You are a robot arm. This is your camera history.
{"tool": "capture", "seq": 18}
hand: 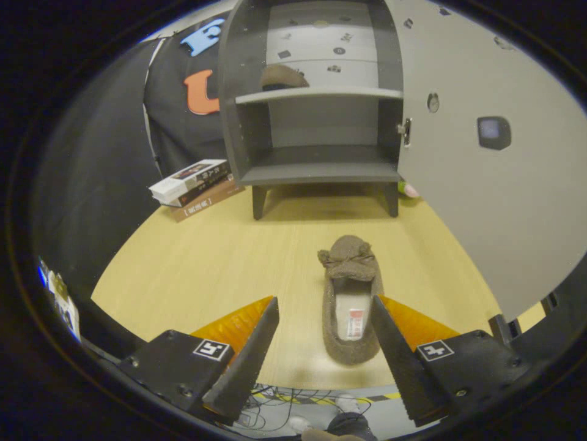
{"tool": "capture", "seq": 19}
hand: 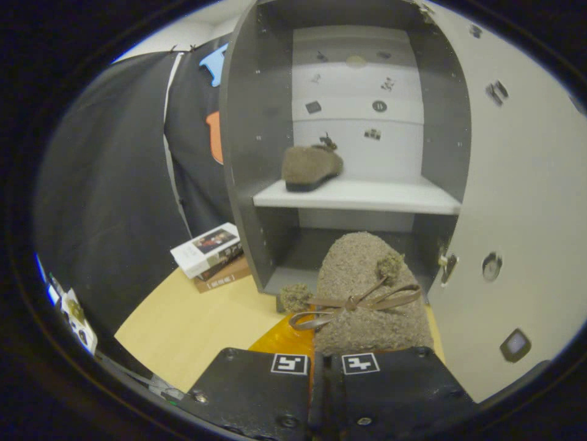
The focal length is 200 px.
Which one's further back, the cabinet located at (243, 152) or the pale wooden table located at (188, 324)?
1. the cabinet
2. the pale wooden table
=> 2
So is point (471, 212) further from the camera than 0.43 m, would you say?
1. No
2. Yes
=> 1
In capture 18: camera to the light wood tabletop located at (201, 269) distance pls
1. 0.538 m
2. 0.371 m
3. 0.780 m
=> 2
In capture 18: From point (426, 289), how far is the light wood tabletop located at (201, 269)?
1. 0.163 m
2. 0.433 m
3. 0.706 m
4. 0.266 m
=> 2
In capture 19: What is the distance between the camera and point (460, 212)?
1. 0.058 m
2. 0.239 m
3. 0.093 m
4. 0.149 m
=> 2
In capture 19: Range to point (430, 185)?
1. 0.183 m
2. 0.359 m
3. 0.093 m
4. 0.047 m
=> 2
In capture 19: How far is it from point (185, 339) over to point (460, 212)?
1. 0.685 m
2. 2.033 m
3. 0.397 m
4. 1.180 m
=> 1
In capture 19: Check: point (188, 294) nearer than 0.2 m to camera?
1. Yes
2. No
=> 2
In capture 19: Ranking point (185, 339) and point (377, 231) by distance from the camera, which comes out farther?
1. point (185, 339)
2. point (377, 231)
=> 2
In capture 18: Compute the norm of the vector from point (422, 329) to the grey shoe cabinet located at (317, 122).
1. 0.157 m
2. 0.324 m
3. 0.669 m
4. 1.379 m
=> 3
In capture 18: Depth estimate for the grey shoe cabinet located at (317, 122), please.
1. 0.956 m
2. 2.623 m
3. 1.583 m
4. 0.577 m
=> 4
